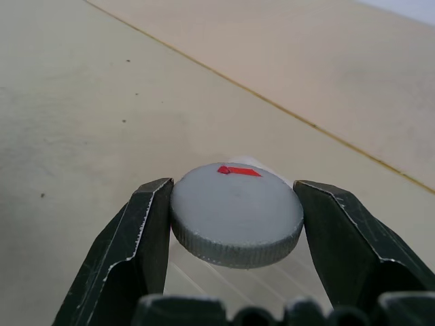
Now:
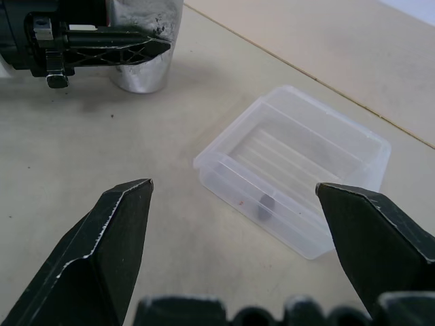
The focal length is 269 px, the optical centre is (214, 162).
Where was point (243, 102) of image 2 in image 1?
hidden
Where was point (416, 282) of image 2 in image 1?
on the gripper
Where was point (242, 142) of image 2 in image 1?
hidden
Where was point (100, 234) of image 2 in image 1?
on the gripper
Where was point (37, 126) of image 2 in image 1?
out of view
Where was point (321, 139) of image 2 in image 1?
hidden
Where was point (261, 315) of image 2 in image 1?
on the gripper
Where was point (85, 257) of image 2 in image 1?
on the gripper
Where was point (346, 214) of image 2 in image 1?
on the gripper
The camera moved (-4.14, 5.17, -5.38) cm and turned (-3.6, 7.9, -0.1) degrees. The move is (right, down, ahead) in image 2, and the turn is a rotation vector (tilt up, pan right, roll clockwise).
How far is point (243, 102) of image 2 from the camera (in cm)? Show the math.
In image 1: hidden, so can't triangulate
Depth: about 27.2 cm
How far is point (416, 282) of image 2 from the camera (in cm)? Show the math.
In image 1: it moves with the camera, so can't triangulate
Depth: about 5.8 cm
